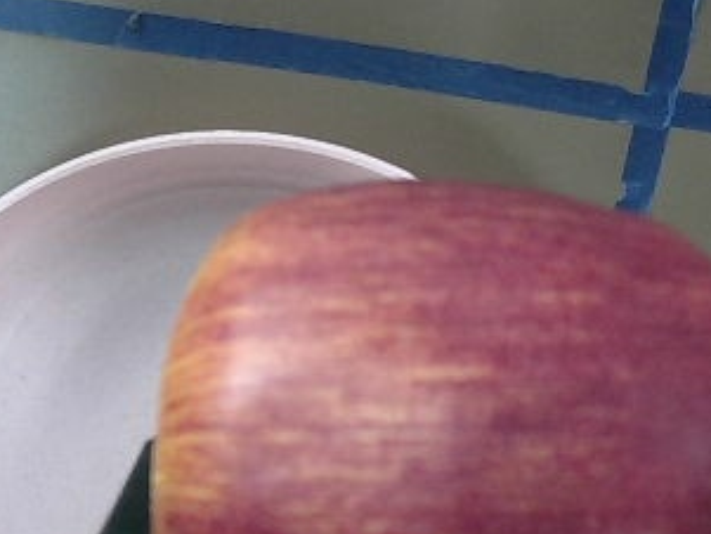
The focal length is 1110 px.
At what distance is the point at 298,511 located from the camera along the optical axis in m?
0.123

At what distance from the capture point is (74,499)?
0.314 metres

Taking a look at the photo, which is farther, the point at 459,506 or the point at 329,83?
the point at 329,83

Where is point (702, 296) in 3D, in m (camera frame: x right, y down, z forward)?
(0.041, 0.003, 0.130)

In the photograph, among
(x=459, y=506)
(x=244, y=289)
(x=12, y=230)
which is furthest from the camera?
(x=12, y=230)

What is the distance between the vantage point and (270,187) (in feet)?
0.915

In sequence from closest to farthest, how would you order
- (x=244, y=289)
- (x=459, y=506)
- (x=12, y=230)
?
1. (x=459, y=506)
2. (x=244, y=289)
3. (x=12, y=230)

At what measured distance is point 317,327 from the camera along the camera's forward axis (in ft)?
0.429

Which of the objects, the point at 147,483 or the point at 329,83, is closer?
the point at 147,483

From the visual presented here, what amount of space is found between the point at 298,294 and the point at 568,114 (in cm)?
17.4

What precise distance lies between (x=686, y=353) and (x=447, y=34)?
6.89 inches

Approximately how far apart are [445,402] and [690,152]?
195 millimetres

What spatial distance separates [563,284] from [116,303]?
190mm

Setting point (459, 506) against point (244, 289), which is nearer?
point (459, 506)

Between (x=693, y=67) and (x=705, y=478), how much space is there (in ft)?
0.630

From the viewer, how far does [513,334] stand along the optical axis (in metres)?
0.126

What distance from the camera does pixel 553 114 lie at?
0.953 ft

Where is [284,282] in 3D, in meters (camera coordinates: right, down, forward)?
(-0.009, 0.002, 0.136)

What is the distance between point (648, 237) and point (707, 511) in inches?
1.39

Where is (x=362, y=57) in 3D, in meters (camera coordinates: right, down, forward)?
(0.002, -0.054, 0.284)

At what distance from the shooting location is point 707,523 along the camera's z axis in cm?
11.8

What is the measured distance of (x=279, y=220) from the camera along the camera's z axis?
146 mm

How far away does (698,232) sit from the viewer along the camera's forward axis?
0.303 meters
